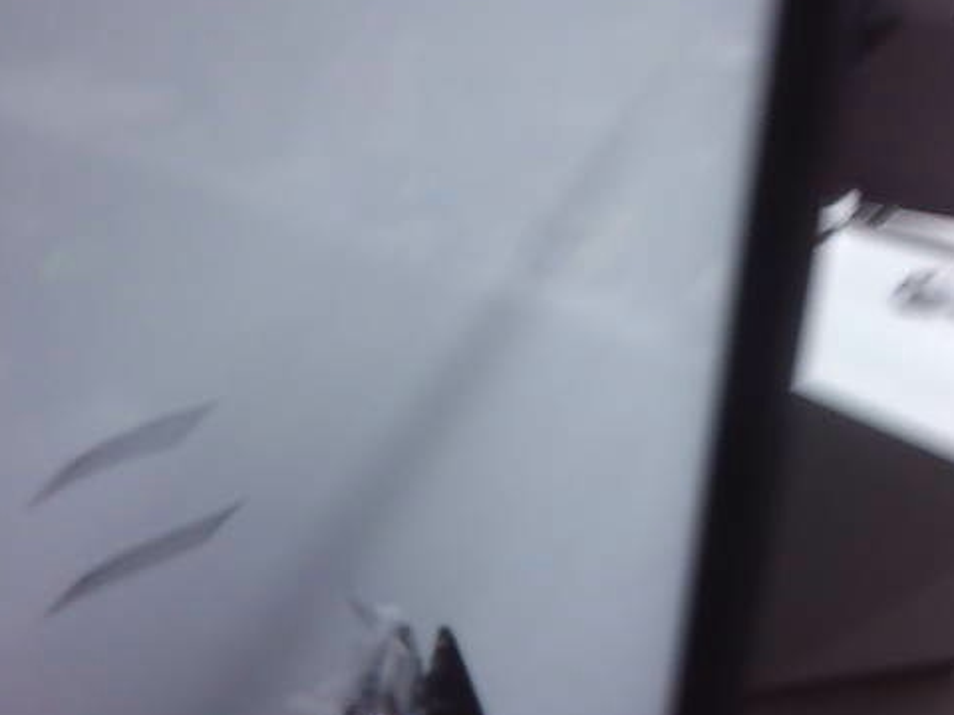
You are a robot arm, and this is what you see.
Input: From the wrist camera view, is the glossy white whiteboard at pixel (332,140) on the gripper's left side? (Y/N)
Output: Y.
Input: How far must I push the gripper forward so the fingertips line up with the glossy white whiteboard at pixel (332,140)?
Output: Approximately 12.9 centimetres.
